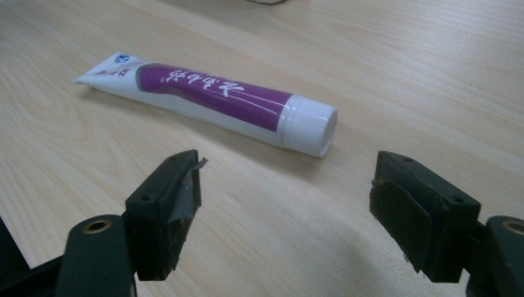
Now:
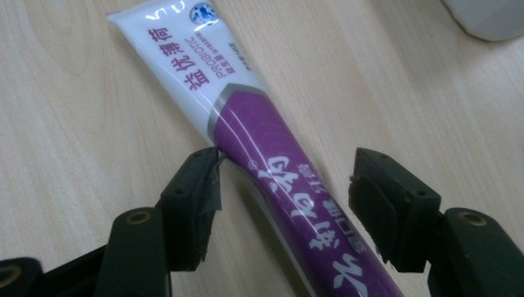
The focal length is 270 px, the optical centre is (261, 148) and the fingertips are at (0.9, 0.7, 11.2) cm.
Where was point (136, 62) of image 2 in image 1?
[97, 101]
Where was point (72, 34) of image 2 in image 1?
[55, 106]
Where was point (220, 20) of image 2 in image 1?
[131, 56]
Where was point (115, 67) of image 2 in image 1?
[85, 108]
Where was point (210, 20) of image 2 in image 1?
[126, 58]
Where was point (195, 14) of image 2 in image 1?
[118, 60]
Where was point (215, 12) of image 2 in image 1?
[127, 55]
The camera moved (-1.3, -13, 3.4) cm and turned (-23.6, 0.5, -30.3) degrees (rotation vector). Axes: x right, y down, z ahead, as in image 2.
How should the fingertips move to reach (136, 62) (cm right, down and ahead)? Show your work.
Same point in image 1: (97, 101)
Lens distortion: small
Without the rotation = (97, 101) rotated by (23.6, -0.5, 30.3) degrees = (143, -134)
Disparity in y = -134 − 62 = -196 px
Pixels from centre = -134 − 148 = -282 px
Depth = (focal length × move down − pixels from centre × move ahead) / disparity = (270 × (-13) − (-282) × 3.4) / (-196) = (-3510 − (-958.8)) / (-196) = -2551.2 / (-196) = 13.0 cm
Right of the camera = (x − centre x) × depth / focal length = (136 − 261) × 13.0 / 270 = -6.0 cm
Down from the camera = (y − centre y) × depth / focal length = (62 − 148) × 13.0 / 270 = -4.1 cm
From the fingertips = (right, down, depth) − fingertips = (-6.0, -4.1, 13.0) − (0.9, 0.7, 11.2) = (-6.9, -4.8, 1.8) cm
Between the fingers? no
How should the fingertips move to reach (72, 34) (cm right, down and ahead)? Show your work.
Same point in image 1: (55, 106)
Lens distortion: small
Without the rotation = (55, 106) rotated by (23.6, -0.5, 30.3) degrees = (91, -159)
Disparity in y = -159 − 34 = -193 px
Pixels from centre = -159 − 148 = -307 px
Depth = (focal length × move down − pixels from centre × move ahead) / disparity = (270 × (-13) − (-307) × 3.4) / (-193) = (-3510 − (-1043.8)) / (-193) = -2466.2 / (-193) = 12.8 cm
Right of the camera ≈ -9.1 cm
Down from the camera ≈ -5.5 cm
From the fingertips = (right, down, depth) − fingertips = (-9.1, -5.5, 12.8) − (0.9, 0.7, 11.2) = (-10.0, -6.2, 1.6) cm
Between the fingers? no
